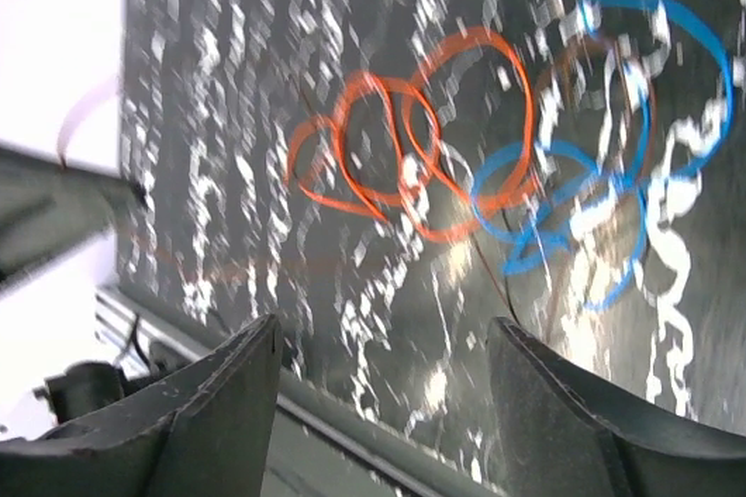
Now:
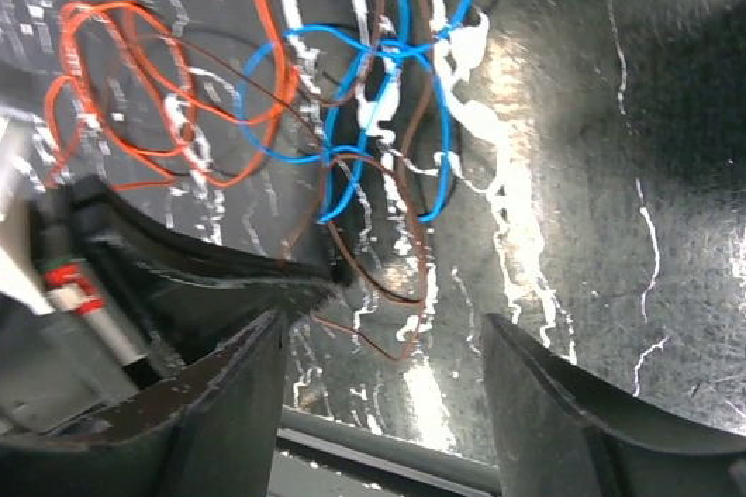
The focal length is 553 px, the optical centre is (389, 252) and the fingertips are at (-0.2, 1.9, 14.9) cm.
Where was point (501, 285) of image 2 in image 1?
[645, 375]
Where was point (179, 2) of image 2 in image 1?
[453, 103]
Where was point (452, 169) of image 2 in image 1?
[634, 278]
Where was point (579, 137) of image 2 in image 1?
out of view
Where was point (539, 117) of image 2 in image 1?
[721, 263]
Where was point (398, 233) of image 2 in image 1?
[568, 312]
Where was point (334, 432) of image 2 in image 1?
[421, 468]
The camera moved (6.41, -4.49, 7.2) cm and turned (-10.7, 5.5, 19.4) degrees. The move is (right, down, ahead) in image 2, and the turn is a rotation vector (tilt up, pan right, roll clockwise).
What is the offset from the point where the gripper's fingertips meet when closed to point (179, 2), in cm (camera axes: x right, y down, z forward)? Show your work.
Match in image 1: (453, 103)
Lens distortion: small
Corrected for the turn = (453, 103) rotated by (10.7, -5.5, -19.4) degrees = (328, -18)
Shift in x = 328 - 179 = 149 px
Pixels from centre = 328 - 389 = -61 px
Depth = (focal length * move right - pixels from centre * move ahead) / shift = (553 * 6.41 - (-61) * 7.2) / 149 = (3544.73 - (-439.2)) / 149 = 3983.93 / 149 = 26.7 cm
Right of the camera: about -10.3 cm
Down from the camera: about -12.2 cm
From the fingertips = (right, down, depth) - fingertips = (-10.3, -12.2, 26.7) - (-0.2, 1.9, 14.9) = (-10.1, -14.1, 11.8) cm
Would the fingertips close on that exact spot? no
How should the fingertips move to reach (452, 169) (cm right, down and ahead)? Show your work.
Match in image 1: (634, 278)
Lens distortion: small
Corrected for the turn = (634, 278) rotated by (10.7, -5.5, -19.4) degrees = (556, 104)
Shift in x = 556 - 452 = 104 px
Pixels from centre = 556 - 389 = 167 px
Depth = (focal length * move right - pixels from centre * move ahead) / shift = (553 * 6.41 - 167 * 7.2) / 104 = (3544.73 - 1202.4) / 104 = 2342.33 / 104 = 22.5 cm
Right of the camera = (x - centre x) * depth / focal length = (452 - 389) * 22.5 / 553 = 2.6 cm
Down from the camera = (y - centre y) * depth / focal length = (169 - 252) * 22.5 / 553 = -3.4 cm
From the fingertips = (right, down, depth) - fingertips = (2.6, -3.4, 22.5) - (-0.2, 1.9, 14.9) = (2.8, -5.3, 7.6) cm
Would the fingertips close on that exact spot? no
